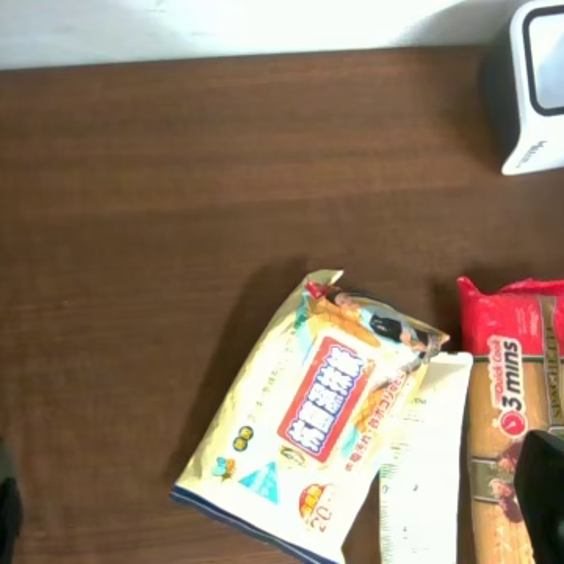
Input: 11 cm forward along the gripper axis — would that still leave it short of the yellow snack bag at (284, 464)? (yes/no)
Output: yes
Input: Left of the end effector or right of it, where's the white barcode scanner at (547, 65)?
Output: right
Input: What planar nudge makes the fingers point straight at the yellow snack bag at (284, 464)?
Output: right 1.0 cm; down 20.9 cm
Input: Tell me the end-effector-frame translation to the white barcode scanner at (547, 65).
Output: right 22.5 cm; up 5.1 cm; forward 37.7 cm
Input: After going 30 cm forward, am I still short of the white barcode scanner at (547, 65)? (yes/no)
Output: yes
